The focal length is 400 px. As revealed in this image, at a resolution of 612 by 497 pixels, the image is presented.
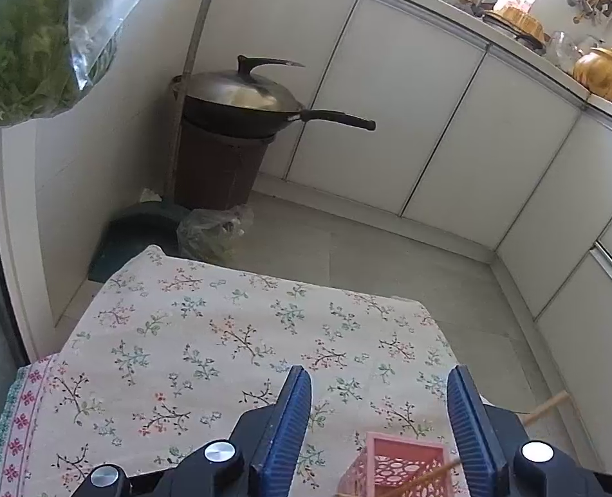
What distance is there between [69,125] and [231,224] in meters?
0.386

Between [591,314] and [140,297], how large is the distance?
3.322 ft

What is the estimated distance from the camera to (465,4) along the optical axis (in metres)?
1.210

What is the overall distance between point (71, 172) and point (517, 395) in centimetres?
114.9

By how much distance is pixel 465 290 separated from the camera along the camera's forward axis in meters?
1.237

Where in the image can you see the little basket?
(396, 487)

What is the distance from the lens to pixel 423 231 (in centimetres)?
135.5

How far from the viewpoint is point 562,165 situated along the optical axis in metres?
1.081

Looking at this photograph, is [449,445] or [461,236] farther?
[461,236]

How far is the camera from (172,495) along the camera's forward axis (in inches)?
2.59

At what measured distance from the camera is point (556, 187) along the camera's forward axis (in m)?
1.093

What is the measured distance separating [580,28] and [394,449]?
74.93 inches

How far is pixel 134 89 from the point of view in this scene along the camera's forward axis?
2.516ft

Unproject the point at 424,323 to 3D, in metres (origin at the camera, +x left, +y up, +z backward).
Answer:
(-0.184, -0.117, -0.594)

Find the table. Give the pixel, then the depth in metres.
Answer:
(176, 349), 0.430 metres

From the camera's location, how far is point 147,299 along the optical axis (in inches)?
18.67

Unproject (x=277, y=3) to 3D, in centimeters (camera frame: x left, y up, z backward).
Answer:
(10.8, 67.3, -94.6)

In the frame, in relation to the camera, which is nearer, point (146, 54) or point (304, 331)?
point (304, 331)
